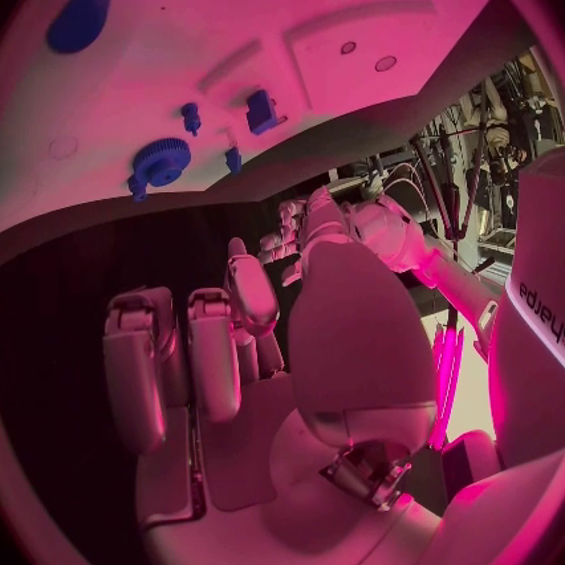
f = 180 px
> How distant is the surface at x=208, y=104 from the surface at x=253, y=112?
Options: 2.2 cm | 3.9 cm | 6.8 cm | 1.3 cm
3.9 cm
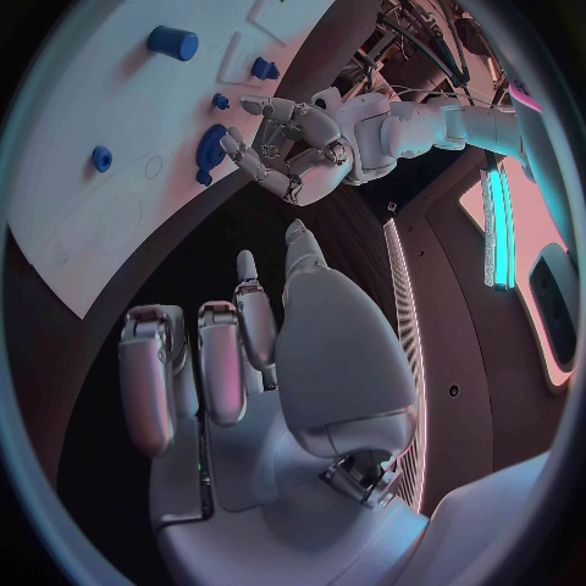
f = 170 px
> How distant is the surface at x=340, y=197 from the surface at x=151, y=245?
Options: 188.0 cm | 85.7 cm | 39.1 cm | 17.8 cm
188.0 cm
